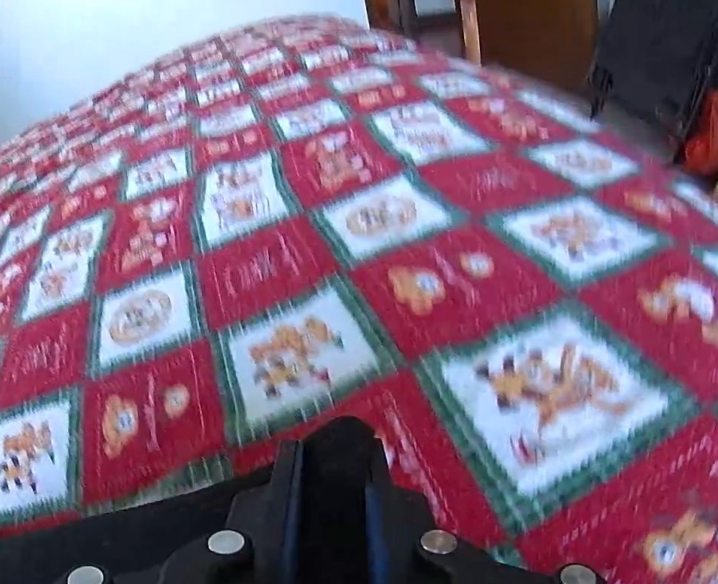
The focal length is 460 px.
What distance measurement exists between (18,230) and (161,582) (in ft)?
1.98

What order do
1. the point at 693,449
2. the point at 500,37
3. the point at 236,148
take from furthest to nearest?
the point at 500,37, the point at 236,148, the point at 693,449

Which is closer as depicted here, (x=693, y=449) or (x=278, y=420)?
(x=693, y=449)

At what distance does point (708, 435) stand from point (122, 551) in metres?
0.26

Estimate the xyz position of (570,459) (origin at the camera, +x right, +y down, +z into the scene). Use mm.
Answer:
(81, 60, 151)

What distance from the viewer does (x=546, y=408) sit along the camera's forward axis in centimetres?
17.4

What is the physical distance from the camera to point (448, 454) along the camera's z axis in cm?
17.1

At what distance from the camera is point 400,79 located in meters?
0.58

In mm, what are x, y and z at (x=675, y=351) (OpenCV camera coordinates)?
(145, 23, 172)

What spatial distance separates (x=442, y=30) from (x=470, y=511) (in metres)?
4.45

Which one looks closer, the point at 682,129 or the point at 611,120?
the point at 682,129

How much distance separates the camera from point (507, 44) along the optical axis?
2330 mm

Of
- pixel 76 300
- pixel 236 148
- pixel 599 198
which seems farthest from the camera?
pixel 236 148

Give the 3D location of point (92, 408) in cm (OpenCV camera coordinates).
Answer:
(-16.8, 7.1, 24.9)

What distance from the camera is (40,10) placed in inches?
57.96

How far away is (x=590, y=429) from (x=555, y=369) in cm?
3.6

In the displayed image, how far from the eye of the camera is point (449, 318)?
0.768 ft

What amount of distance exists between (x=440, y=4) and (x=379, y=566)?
176.73 inches

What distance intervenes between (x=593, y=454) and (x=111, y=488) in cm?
23.1

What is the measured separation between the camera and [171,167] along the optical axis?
492mm

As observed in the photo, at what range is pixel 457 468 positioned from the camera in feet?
0.54

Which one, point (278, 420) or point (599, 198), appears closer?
point (278, 420)

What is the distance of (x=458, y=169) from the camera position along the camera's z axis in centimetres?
36.9
